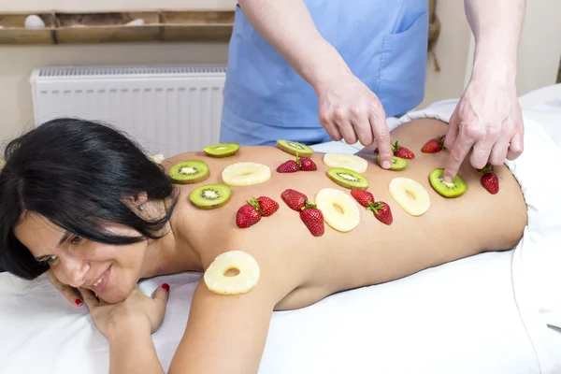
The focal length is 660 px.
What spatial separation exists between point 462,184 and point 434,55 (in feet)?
5.74

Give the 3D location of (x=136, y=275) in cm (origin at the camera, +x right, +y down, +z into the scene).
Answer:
(-28, 17, 130)

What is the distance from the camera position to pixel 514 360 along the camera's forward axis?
4.22 feet

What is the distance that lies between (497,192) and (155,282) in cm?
79

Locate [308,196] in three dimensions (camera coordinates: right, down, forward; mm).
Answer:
(56, 20, 1350)

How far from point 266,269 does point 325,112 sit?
0.41 meters

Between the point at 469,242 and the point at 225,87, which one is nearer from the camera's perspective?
the point at 469,242

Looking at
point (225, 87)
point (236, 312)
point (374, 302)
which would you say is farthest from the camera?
point (225, 87)

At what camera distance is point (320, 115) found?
144 centimetres

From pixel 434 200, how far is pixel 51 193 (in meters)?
0.79

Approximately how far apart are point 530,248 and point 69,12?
86.5 inches

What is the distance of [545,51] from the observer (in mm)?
2604

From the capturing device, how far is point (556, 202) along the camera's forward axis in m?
1.50

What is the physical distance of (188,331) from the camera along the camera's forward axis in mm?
1113

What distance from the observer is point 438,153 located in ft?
5.14

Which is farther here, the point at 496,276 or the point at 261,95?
the point at 261,95

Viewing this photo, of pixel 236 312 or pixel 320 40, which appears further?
pixel 320 40

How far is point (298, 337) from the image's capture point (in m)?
1.23

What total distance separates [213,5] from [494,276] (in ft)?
6.56

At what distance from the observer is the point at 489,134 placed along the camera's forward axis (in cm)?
138

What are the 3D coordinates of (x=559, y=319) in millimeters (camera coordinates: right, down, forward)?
(564, 267, 1343)

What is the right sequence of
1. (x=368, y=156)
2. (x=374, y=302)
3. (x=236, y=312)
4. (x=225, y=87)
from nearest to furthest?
(x=236, y=312), (x=374, y=302), (x=368, y=156), (x=225, y=87)

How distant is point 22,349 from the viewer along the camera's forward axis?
3.98 feet
